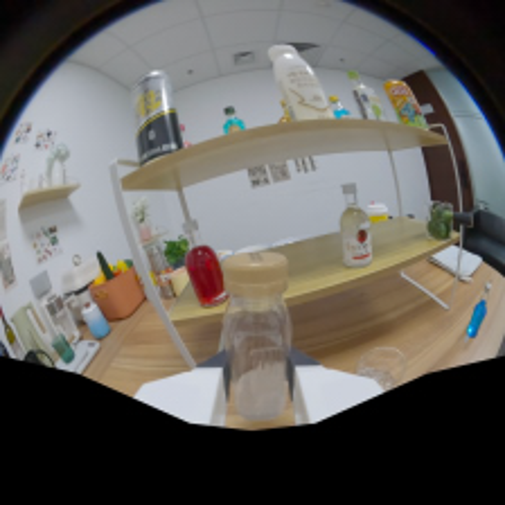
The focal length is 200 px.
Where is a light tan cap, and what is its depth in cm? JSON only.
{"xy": [246, 273], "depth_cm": 8.8}
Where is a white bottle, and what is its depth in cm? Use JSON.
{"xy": [303, 91], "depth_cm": 15.4}
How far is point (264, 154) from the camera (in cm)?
24.4
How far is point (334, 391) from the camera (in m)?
0.063
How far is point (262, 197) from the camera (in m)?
1.944
